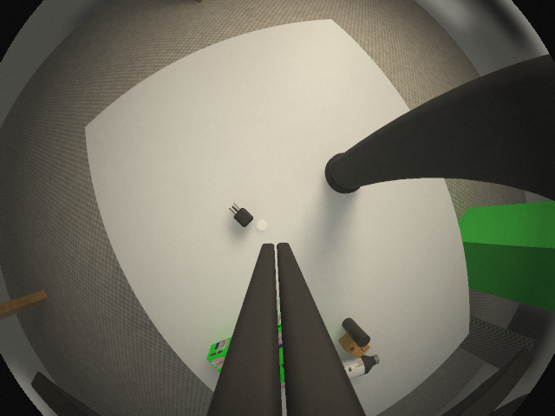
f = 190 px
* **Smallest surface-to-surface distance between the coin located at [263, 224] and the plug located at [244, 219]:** 1.1 centimetres
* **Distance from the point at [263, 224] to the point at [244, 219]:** 4.5 centimetres
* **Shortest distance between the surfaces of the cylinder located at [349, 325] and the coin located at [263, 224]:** 29.3 centimetres
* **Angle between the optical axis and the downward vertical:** 6 degrees
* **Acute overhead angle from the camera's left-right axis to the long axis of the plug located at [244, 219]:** 43 degrees
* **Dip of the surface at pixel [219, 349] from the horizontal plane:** 89 degrees
